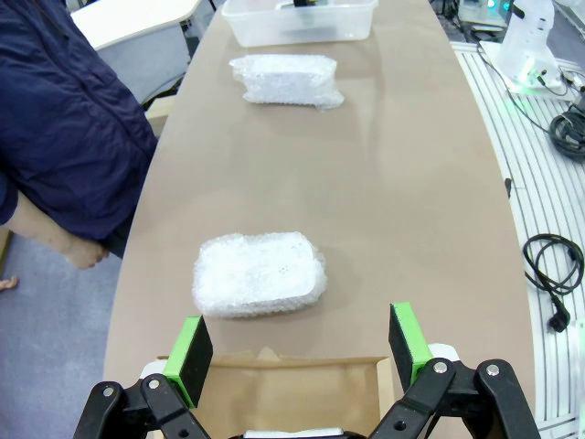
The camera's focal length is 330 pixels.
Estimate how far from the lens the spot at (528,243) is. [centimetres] 52.4 cm
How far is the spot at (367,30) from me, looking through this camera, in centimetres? 61.1 cm
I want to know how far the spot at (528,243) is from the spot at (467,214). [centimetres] 22.0 cm
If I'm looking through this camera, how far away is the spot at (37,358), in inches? 54.8 in
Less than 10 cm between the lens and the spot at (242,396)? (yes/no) no
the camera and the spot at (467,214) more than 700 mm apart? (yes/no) no
